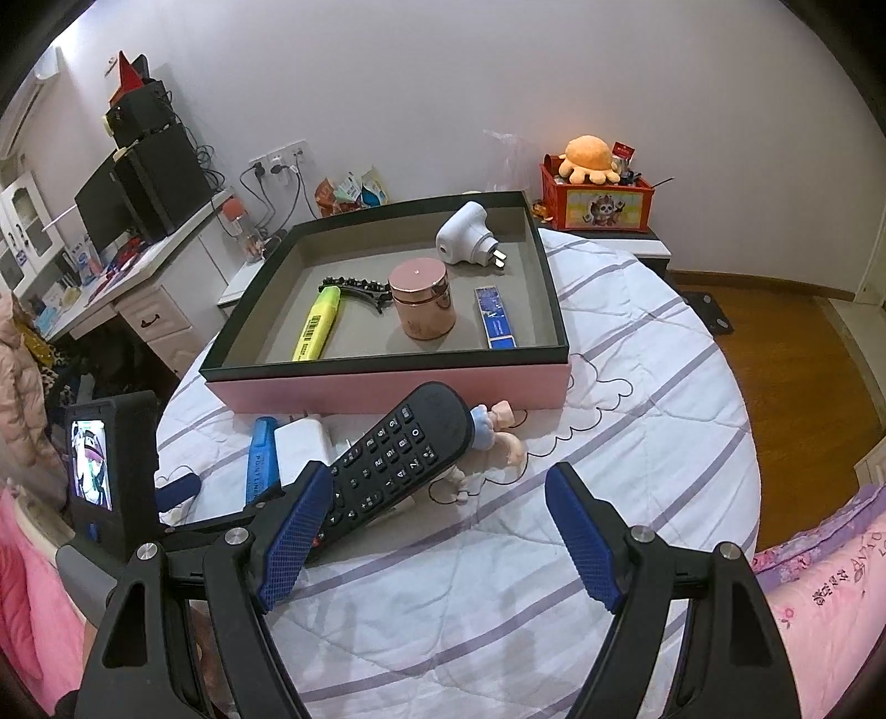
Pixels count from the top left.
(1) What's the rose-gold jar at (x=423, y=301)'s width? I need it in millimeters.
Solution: about 43 millimeters
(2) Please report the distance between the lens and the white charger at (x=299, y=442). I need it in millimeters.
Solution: about 222 millimeters
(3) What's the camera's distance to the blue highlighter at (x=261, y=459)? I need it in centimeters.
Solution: about 22.5 centimeters
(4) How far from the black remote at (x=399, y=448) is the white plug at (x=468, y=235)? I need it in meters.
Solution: about 0.225 meters
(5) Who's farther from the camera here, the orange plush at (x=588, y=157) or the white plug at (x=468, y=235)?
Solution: the orange plush
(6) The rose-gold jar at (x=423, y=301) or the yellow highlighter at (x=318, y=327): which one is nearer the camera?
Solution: the rose-gold jar
